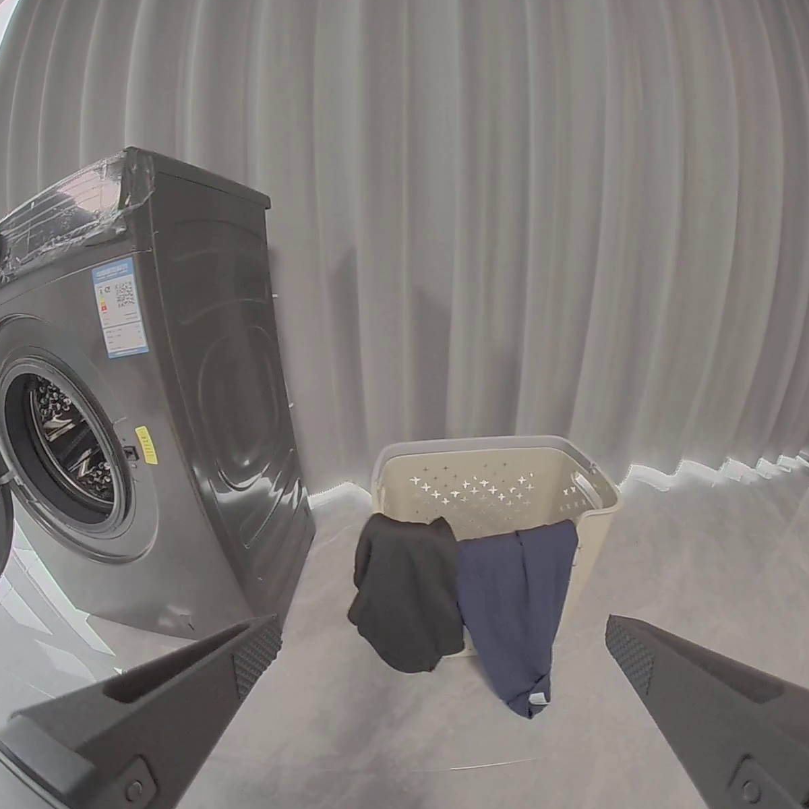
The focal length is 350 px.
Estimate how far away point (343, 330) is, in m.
0.879
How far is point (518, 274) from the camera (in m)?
0.814
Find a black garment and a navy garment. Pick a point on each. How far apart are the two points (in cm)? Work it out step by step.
Black garment: pixel (404, 611), depth ≈ 45.4 cm
Navy garment: pixel (512, 579), depth ≈ 45.6 cm
Gap in the image plane ≈ 15.5 cm
Depth gap = 45.6 − 45.4 = 0.2 cm
Distance = √(gap in the image plane² + depth gap²) = √(15.5² + 0.2²) = 15.5 cm
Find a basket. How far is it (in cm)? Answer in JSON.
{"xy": [489, 485], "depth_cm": 71.5}
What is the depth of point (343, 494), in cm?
110.5
